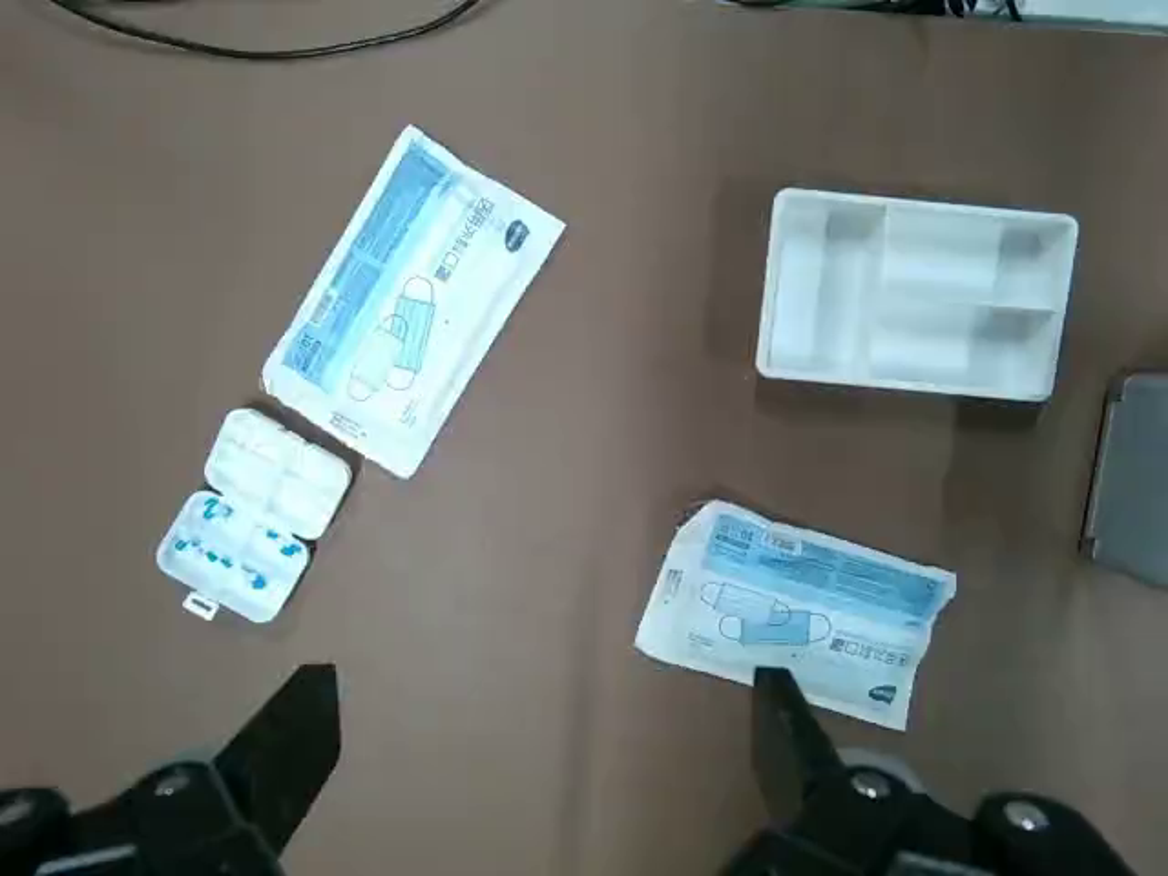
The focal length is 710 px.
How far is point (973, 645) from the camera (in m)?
0.608
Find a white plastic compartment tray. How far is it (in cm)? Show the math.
Location: (895, 292)
Opposite edges: (765, 281), (1065, 310)
Span in the image = √((1065 − 765)² + (310 − 281)²) = 301 px
Real span ≈ 23.4 cm
Depth = focal length × real span ÷ span in the image = 710 × 23.4 ÷ 301 = 55.2 cm
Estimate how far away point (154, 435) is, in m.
0.588
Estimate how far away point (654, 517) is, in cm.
59.6
